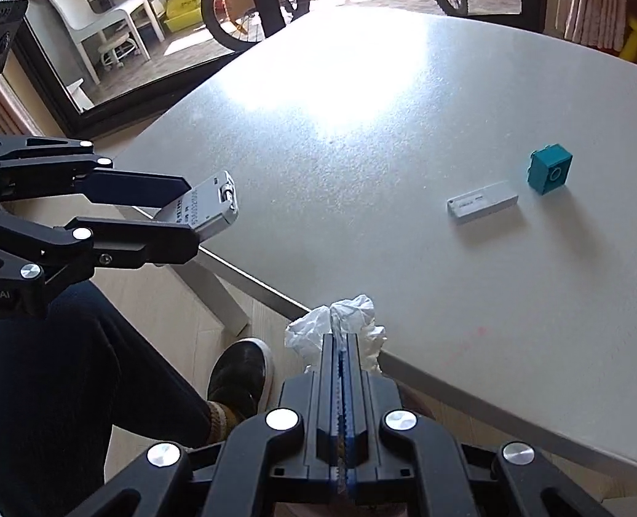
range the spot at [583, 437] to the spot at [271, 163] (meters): 0.345
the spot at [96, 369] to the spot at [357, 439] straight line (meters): 0.306
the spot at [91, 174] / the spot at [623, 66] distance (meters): 0.623
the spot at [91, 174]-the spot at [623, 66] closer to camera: spot at [91, 174]
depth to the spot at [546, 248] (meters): 0.238
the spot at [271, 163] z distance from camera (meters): 0.362
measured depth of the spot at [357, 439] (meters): 0.079
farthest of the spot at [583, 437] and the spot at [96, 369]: spot at [96, 369]
